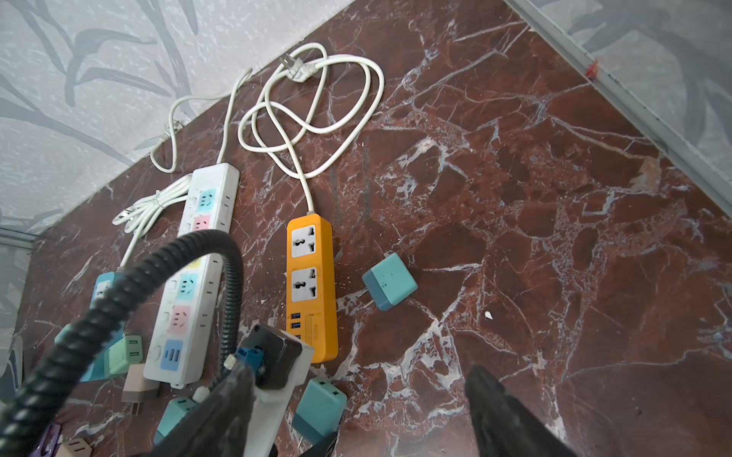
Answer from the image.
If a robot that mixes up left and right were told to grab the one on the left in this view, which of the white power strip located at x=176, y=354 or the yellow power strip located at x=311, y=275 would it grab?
the yellow power strip
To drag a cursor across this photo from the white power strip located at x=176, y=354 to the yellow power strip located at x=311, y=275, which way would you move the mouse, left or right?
right
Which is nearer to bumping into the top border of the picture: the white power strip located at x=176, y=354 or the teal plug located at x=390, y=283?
the teal plug
